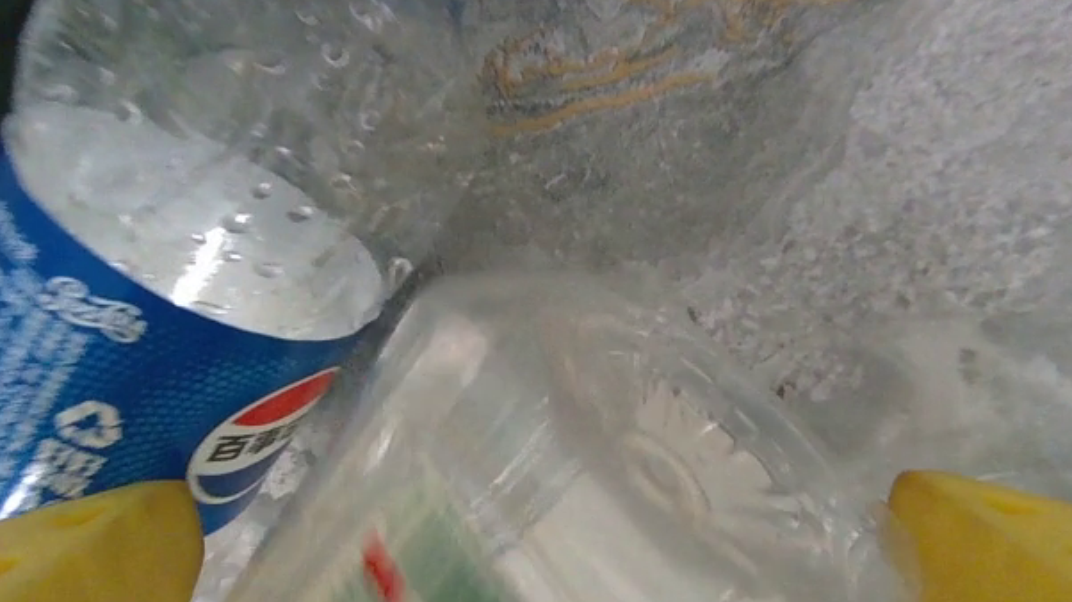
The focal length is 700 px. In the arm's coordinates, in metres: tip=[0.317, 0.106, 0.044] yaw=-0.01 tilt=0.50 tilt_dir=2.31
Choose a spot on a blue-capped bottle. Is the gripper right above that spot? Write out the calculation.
Blue-capped bottle: at (243, 130)
Going straight down, the gripper lands at: (601, 439)
Offset right in the picture ≈ -0.032 m
Offset up in the picture ≈ 0.051 m
Picture right, in the arm's axes = (cos(yaw), sin(yaw)) = (cos(-0.01), sin(-0.01)) = (1.000, -0.010)
Picture up, in the arm's axes = (-sin(yaw), cos(yaw)) = (0.010, 1.000)
Move = offset right × picture right + offset up × picture up = -0.032 × (1.000, -0.010) + 0.051 × (0.010, 1.000) = (-0.031, 0.051) m
Target = tip + move = (0.317, 0.106) + (-0.031, 0.051) = (0.286, 0.157) m
Distance to move = √((-0.031)² + 0.051²) = 0.060 m
Lined up (within 0.02 m)? 0.060 ≥ 0.02, so no
